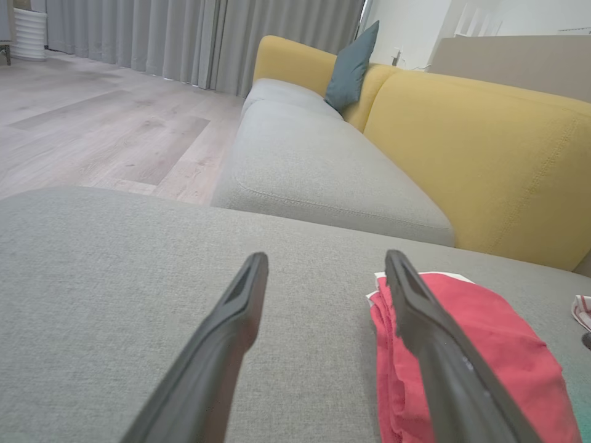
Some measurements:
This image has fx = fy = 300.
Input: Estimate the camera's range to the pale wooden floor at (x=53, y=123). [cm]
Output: 150.0 cm.
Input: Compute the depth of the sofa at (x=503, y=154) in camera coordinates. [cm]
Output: 65.2 cm.
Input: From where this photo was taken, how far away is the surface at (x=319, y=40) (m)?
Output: 3.283 m.
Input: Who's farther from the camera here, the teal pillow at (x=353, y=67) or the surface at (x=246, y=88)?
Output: The surface at (x=246, y=88).
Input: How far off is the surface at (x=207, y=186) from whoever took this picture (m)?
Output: 1.298 m.
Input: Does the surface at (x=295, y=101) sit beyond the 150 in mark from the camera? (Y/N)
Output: N.
